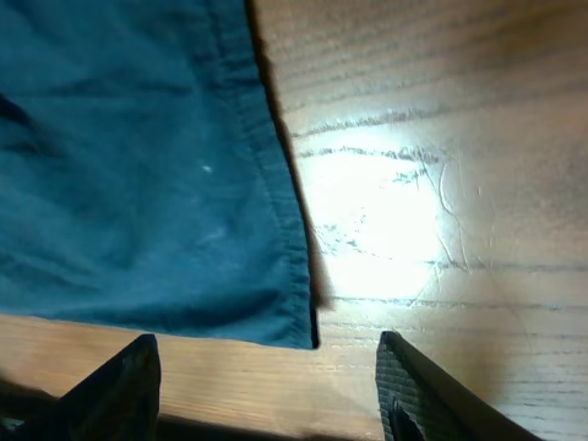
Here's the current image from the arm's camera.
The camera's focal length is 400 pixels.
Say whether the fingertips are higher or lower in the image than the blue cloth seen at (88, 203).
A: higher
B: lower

B

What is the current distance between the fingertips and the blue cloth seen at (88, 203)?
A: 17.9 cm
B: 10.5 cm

A

